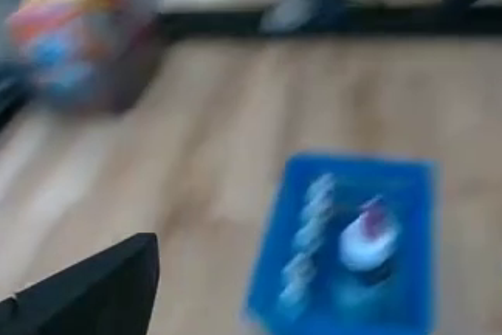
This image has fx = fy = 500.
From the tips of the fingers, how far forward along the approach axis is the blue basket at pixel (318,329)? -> 6.5 inches.
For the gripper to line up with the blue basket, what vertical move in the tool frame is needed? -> 5.8 inches down.
